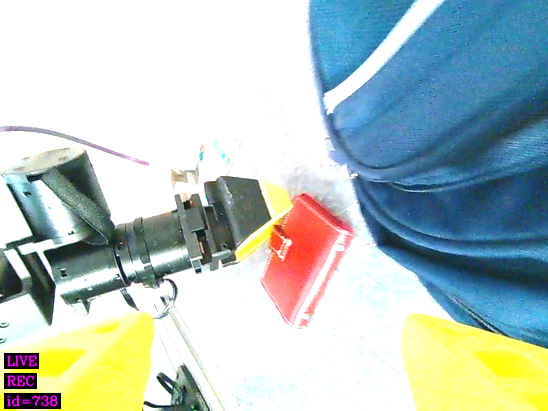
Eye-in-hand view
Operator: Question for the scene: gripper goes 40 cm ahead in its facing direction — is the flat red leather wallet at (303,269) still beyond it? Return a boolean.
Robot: False
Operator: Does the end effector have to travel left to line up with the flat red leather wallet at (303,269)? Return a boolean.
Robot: False
